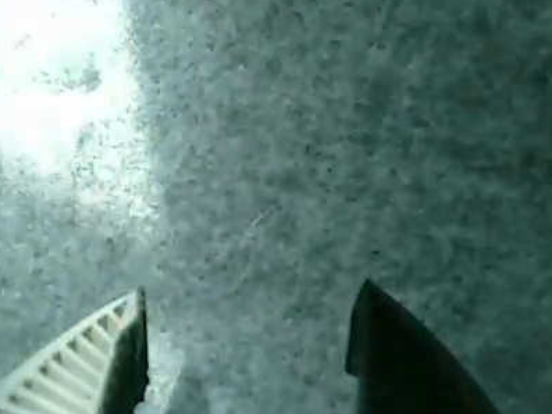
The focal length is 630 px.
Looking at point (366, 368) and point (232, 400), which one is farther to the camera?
point (232, 400)

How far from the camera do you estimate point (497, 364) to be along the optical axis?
0.137m

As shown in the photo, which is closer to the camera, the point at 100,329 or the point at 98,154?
the point at 100,329

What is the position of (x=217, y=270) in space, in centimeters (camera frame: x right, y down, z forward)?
(-1.2, 1.4, 13.5)

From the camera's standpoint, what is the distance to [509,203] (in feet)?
0.448

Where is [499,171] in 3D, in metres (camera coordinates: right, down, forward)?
(0.046, -0.007, 0.136)

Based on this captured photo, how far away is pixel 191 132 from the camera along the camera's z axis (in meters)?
0.135

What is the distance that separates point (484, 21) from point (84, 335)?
0.101 metres

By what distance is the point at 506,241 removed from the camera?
5.38 inches

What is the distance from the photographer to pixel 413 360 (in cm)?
10.2

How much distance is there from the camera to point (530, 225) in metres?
0.137

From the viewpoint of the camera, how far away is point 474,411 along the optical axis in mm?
92

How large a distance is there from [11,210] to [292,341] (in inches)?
2.70

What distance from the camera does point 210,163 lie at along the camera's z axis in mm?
134

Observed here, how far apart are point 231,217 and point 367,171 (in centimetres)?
3.0

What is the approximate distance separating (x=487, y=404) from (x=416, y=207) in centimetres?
5.0

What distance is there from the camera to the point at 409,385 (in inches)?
3.80

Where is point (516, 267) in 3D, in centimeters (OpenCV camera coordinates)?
(4.9, 1.2, 13.7)

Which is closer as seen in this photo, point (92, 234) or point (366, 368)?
point (366, 368)

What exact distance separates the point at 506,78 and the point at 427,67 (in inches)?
0.63
